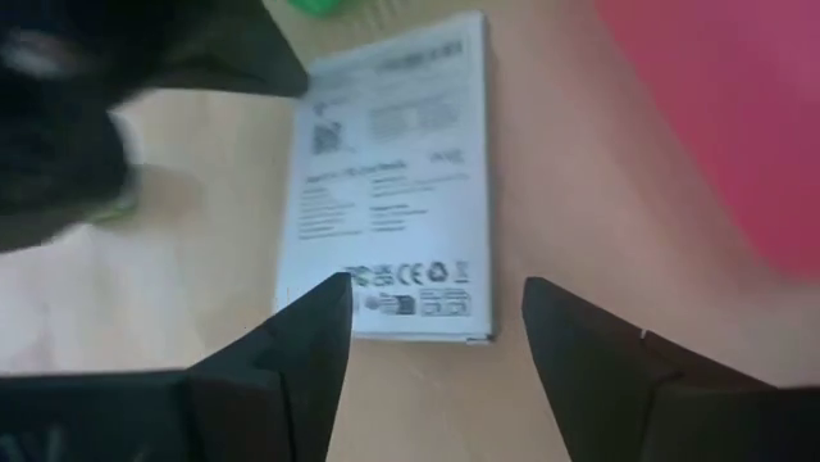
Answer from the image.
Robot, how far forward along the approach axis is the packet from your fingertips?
5.4 cm.
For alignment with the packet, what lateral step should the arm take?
Left by 1.8 cm.
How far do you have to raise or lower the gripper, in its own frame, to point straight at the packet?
Up by 2.3 cm.
